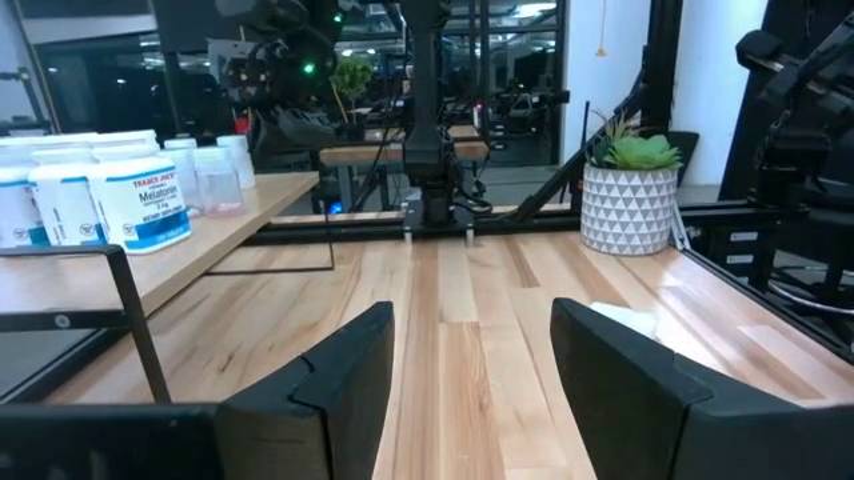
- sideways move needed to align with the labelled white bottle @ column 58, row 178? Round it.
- 10 inches left
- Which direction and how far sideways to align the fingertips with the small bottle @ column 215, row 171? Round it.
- 8 inches left
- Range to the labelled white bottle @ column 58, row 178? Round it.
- about 11 inches
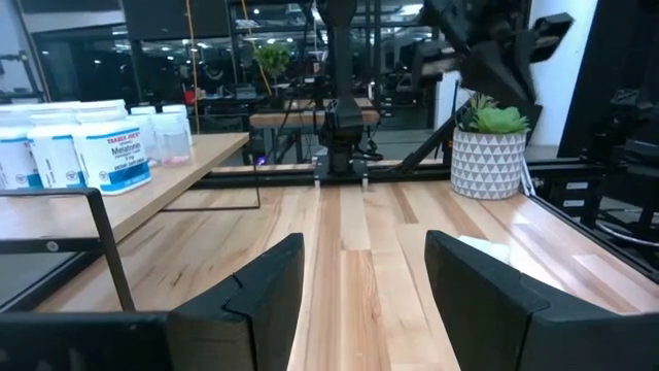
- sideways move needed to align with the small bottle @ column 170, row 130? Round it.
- 8 inches left
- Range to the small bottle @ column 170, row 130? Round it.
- about 15 inches
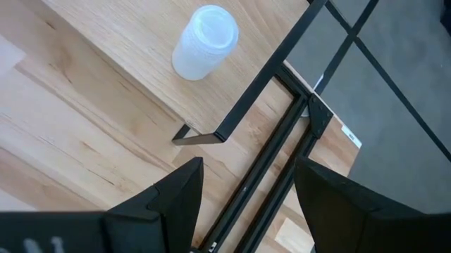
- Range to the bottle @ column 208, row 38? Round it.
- about 6 inches
